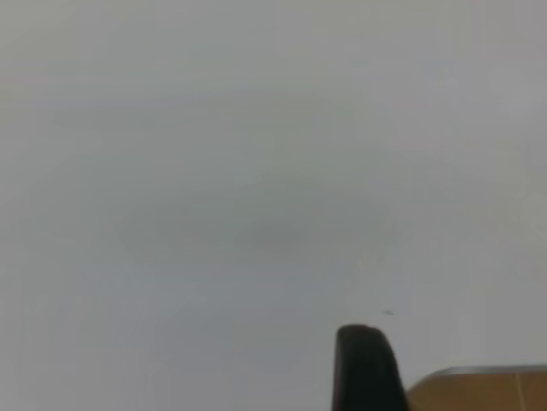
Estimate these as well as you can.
Q1. How far does the spot at 521,236 lie from the point of view of this shot? Tell me briefly.
A1. Roughly 49.9 cm.

Q2. Would you say the spot at 362,265 lies more than 120 cm from where the camera is? Reply YES or NO.
A2. NO.

Q3. What's the z-distance of the spot at 532,401 from the camera? Tell me briefly.
A3. It's 123.2 cm away.

Q4. I'm checking: the spot at 334,218 further than 29 cm from the camera? Reply YES or NO.
A4. YES.

